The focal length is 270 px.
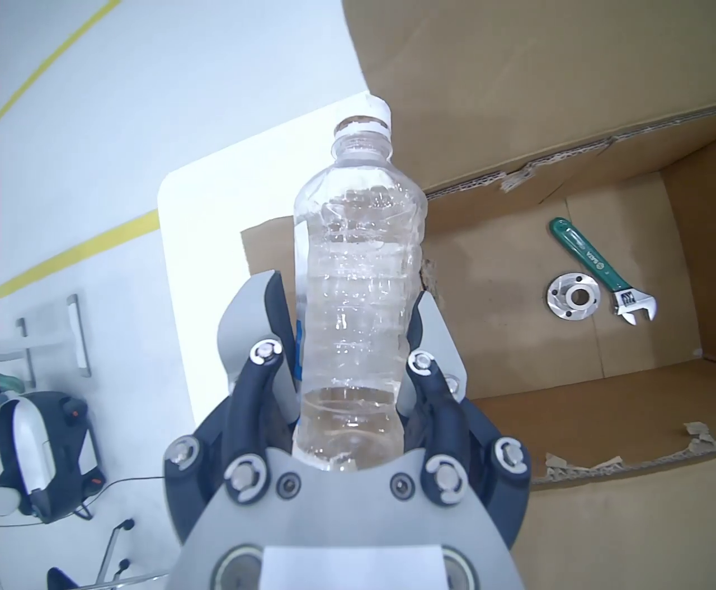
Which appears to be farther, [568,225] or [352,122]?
[568,225]

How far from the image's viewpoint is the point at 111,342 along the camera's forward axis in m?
1.385

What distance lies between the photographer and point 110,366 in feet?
4.581

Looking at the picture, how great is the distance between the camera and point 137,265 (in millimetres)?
1310

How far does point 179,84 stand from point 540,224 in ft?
5.451

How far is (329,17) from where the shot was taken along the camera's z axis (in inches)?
39.49

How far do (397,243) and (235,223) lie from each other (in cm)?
40.0

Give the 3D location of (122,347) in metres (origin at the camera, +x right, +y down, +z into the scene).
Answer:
(-1.205, 0.265, 1.364)

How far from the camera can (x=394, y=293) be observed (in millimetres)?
114

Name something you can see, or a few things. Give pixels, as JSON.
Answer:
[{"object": "clear bottle", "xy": [359, 290]}]

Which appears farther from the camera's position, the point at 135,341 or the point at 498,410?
the point at 135,341

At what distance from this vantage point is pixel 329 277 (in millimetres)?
115

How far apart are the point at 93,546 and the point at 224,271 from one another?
2.496m

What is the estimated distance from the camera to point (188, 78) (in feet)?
3.905

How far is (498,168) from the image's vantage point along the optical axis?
0.191 m

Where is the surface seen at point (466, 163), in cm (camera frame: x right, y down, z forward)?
(8.5, -9.7, 19.0)

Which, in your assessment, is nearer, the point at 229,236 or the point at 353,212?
the point at 353,212

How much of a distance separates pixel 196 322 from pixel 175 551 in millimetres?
1723
